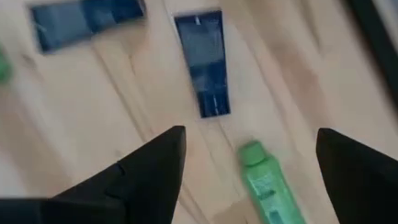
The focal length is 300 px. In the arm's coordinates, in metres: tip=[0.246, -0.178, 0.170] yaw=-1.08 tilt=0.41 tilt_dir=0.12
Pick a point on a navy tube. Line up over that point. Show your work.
Navy tube: pixel (204, 60)
Going straight down, the gripper lands at: (207, 112)
Offset right in the picture ≈ -0.003 m
Offset up in the picture ≈ 0.047 m
Picture right, in the arm's axes = (cos(yaw), sin(yaw)) = (cos(-1.08), sin(-1.08)) = (0.471, -0.882)
Picture up, in the arm's axes = (-sin(yaw), cos(yaw)) = (0.882, 0.471)
Move = offset right · picture right + offset up · picture up = -0.003 · (0.471, -0.882) + 0.047 · (0.882, 0.471) = (0.040, 0.025) m
Target = tip + move = (0.246, -0.178) + (0.040, 0.025) = (0.286, -0.153) m
Distance to move = √(0.040² + 0.025²) = 0.047 m
Lined up to begin with (within 0.02 m)? 0.047 ≥ 0.02, so no
